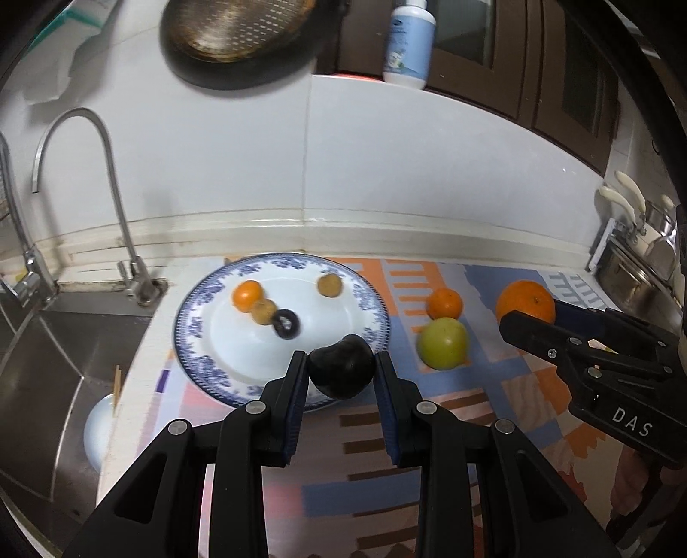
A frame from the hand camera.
### In the picture, would the dark plum be moved right or left to get to the blue-and-white plate seen at (201,356)?
left

### Which way along the image's horizontal axis does the blue-and-white plate seen at (201,356) need to go to meet the green apple? Reply with left or right.
right

### Answer farther or closer: relative to the camera, which way must the dark plum move to reach the blue-and-white plate seen at (201,356)?
farther

### Thinking about the green apple, would the dark plum need to go farther away from the camera or closer to the camera to end up in the same spot?
farther

